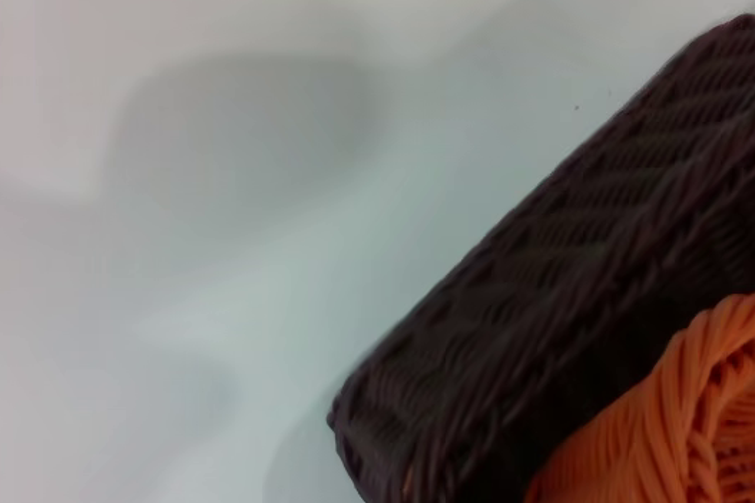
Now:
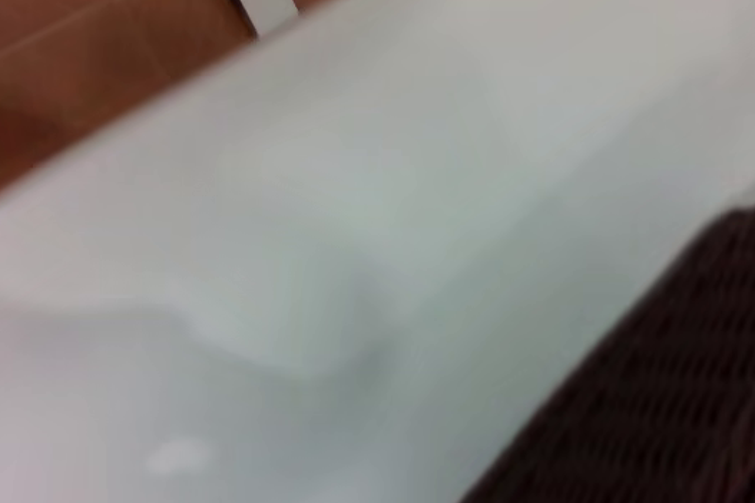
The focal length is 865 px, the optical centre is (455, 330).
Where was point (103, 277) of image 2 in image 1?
out of view
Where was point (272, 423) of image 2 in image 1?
[262, 143]
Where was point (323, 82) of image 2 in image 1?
out of view
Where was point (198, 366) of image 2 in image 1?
[192, 73]
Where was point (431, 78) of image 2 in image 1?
out of view
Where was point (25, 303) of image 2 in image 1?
out of view
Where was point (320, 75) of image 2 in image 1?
out of view
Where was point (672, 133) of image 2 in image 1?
out of view
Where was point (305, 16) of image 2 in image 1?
out of view
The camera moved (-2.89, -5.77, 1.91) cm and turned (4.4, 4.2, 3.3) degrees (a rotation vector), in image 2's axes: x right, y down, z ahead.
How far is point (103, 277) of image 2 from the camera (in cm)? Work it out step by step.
In image 1: out of view, so can't triangulate
Depth ~ 20.8 cm
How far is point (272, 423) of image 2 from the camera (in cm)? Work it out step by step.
In image 1: (262, 143)
Lens distortion: small
With the camera's turn undone = (262, 143) rotated by (-4.4, -4.2, -3.3) degrees = (189, 222)
Disparity in y = 222 - 423 = -201 px
Pixels from centre = 222 - 330 = -108 px
Depth = (focal length * move down - pixels from centre * move ahead) / disparity = (865 * (-5.77) - (-108) * 1.91) / (-201) = (-4991.05 - (-206.28)) / (-201) = -4784.77 / (-201) = 23.8 cm
